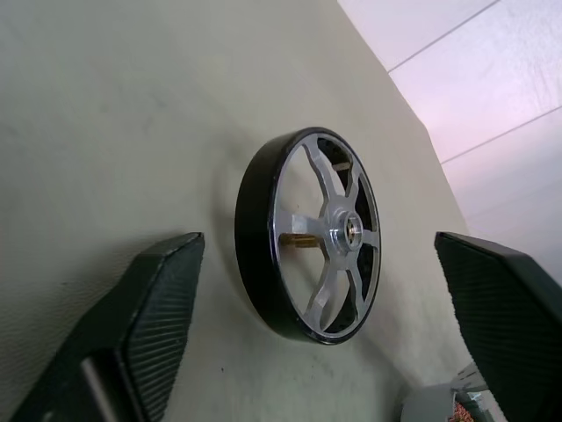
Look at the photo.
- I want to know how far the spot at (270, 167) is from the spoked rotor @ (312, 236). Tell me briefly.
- Looks like 0.027 m.
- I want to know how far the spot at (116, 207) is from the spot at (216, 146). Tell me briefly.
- Looks like 0.055 m.
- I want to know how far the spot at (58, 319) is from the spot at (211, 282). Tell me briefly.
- Looks like 0.045 m.
